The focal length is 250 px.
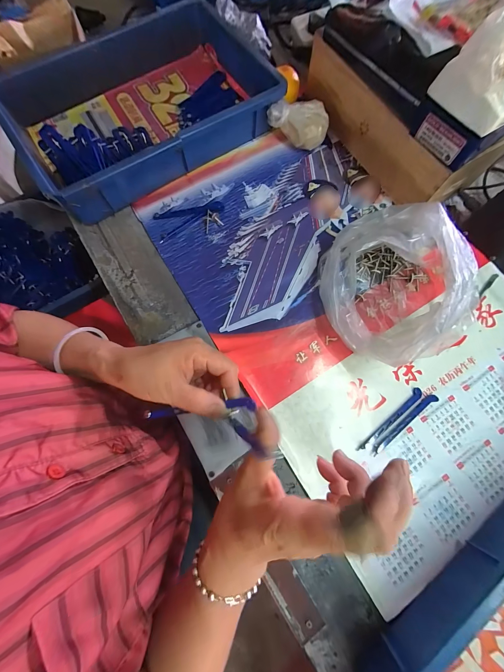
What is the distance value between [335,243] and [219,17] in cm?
51.0

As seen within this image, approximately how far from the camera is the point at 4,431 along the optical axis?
0.166 meters

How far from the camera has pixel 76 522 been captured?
0.174m

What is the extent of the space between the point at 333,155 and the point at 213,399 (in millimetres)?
512

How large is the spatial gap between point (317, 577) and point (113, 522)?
267 millimetres

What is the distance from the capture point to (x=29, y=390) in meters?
0.208

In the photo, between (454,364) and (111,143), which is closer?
(454,364)

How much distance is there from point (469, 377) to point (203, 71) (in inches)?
30.65

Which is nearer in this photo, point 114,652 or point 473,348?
point 114,652

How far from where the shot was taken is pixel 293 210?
45.0 centimetres

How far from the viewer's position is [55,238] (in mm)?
520

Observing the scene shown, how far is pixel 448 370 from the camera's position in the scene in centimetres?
37.9

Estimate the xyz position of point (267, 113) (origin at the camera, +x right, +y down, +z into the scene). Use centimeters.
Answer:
(2.6, -38.5, 43.6)

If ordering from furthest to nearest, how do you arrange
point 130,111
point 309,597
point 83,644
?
point 130,111 > point 309,597 > point 83,644

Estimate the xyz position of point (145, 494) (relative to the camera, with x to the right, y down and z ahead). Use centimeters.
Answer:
(-10.1, 15.0, 23.8)

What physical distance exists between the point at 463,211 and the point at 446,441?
396 mm

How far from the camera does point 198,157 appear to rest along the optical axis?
1.476ft

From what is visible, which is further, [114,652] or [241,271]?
[241,271]

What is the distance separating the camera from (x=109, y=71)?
530 millimetres

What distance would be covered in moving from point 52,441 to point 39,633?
0.358ft

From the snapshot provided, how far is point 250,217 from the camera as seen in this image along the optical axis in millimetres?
449

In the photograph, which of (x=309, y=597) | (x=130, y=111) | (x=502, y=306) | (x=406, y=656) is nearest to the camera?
(x=406, y=656)

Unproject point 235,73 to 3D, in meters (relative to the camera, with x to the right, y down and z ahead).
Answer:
(-0.035, -0.552, 0.530)
